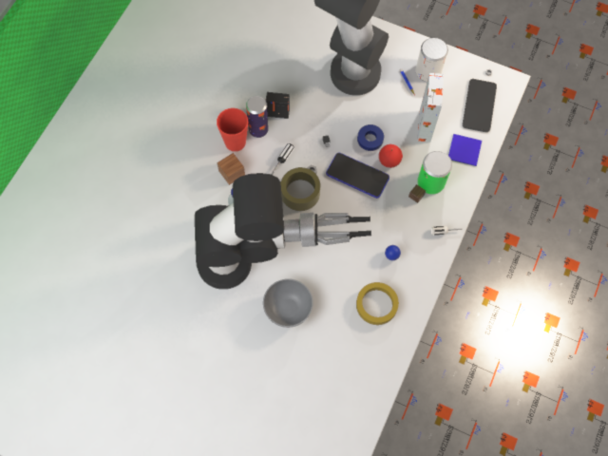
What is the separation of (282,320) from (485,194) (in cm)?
140.0

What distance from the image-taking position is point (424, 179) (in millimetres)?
2047

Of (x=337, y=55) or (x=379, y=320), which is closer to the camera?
(x=379, y=320)

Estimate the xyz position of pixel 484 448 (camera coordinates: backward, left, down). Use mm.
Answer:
(-2724, -611, 750)

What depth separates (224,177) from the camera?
2.10 meters

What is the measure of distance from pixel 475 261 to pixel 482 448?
677 mm

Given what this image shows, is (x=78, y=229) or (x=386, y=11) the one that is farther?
(x=386, y=11)

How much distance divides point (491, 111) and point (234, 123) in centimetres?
70.1

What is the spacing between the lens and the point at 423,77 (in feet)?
7.28

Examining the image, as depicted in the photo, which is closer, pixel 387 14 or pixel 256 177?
pixel 256 177

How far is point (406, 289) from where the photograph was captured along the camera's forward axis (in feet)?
6.57

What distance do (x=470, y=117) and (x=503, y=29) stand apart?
1.37 metres

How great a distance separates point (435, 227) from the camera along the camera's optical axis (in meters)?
2.04

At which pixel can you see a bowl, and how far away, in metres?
(288, 303), 1.983 metres

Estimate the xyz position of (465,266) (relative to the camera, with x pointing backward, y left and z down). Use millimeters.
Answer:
(-2975, -597, 143)

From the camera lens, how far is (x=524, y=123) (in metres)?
3.21

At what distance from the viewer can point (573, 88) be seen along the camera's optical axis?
327.2 centimetres

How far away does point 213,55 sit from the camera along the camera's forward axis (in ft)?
7.43
